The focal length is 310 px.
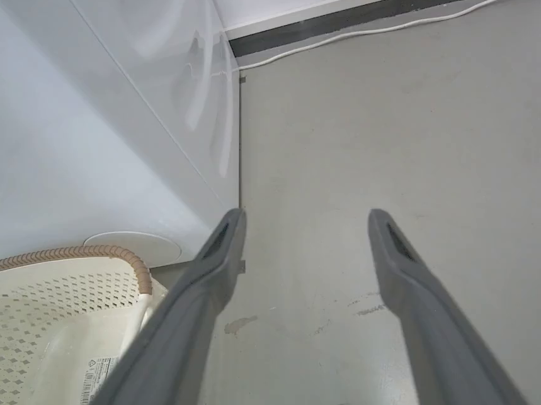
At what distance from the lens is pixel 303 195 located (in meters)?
0.49

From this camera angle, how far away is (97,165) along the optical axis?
0.27 meters

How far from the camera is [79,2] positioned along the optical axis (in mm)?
220

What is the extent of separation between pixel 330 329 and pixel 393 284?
0.32m

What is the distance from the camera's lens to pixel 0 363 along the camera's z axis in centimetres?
41.3

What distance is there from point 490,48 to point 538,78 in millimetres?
113

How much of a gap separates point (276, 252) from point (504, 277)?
0.29m

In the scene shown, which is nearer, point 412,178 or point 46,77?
point 46,77

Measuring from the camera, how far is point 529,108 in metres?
0.46

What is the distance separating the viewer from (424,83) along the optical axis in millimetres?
545

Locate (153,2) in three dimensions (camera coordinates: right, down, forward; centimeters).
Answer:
(-12.8, -22.0, 34.1)

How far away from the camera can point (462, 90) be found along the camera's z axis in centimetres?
51.3

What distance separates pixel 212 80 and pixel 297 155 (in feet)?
0.60

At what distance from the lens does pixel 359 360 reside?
1.138 ft

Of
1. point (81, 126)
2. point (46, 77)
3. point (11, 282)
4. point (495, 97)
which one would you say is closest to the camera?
point (46, 77)

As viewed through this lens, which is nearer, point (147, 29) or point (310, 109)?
point (147, 29)

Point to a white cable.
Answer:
[375,31]

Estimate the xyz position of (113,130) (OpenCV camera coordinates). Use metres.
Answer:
(-0.118, -0.054, 0.239)
